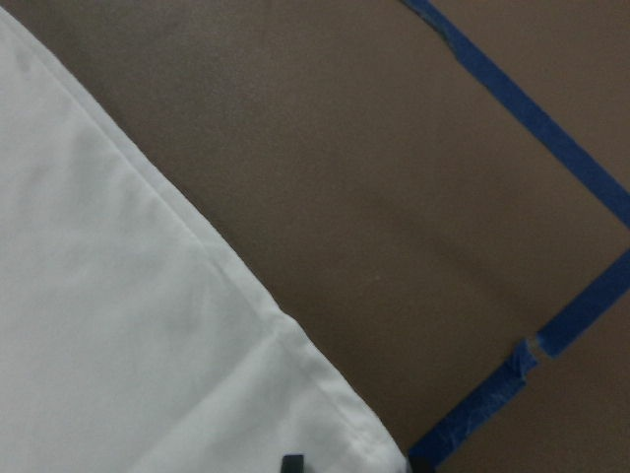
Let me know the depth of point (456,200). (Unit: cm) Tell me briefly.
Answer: Point (456,200) has a depth from the camera of 17.4 cm.
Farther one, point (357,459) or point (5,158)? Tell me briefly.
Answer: Comparing point (5,158) and point (357,459), the more distant object is point (5,158).
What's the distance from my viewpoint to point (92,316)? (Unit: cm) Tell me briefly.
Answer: Point (92,316) appears at a camera distance of 17.3 cm.
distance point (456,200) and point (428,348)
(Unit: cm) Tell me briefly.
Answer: The segment joining point (456,200) and point (428,348) has a length of 5.7 cm.
